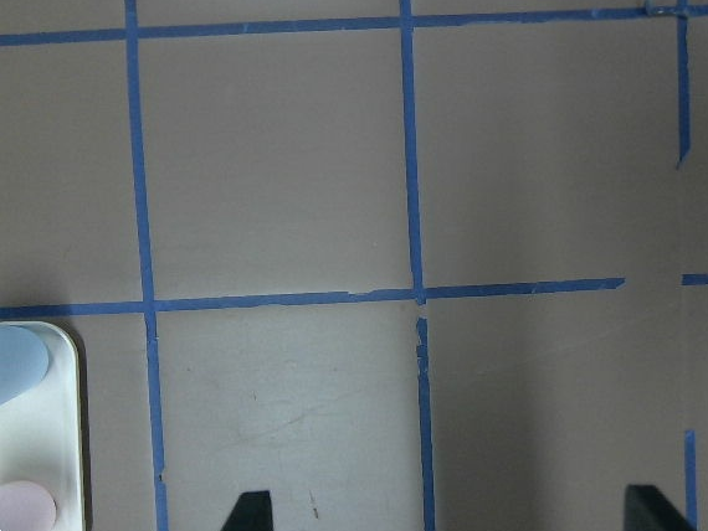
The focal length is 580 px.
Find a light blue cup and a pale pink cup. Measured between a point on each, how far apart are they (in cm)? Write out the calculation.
Light blue cup: pixel (19, 364), depth ≈ 45.9 cm
Pale pink cup: pixel (19, 515), depth ≈ 46.0 cm
Difference across the image ≈ 12.2 cm
Depth difference = 46.0 - 45.9 = 0.1 cm
Straight-line distance = √(difference across the image² + depth difference²) = √(12.2² + 0.1²) = 12.2 cm
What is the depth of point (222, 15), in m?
0.50
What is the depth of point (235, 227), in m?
0.51
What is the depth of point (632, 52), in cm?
51.1
